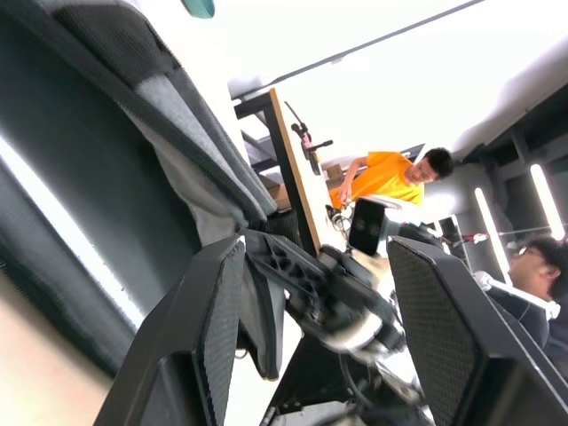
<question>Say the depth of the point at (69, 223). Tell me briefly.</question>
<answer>That's 18.7 cm.</answer>
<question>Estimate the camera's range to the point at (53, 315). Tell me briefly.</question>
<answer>17.4 cm, roughly.</answer>
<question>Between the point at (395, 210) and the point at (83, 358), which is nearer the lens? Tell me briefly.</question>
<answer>The point at (83, 358) is closest.</answer>
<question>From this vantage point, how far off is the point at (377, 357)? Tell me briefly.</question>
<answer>Close to 24.9 cm.</answer>
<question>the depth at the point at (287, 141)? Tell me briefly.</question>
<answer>Looks like 122.7 cm.</answer>
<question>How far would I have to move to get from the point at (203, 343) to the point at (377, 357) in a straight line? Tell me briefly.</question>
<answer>Somewhere around 21.9 cm.</answer>
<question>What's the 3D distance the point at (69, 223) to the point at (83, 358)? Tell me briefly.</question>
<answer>About 7.3 cm, straight-line.</answer>
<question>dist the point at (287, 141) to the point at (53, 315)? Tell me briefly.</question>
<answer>Looks like 110.2 cm.</answer>
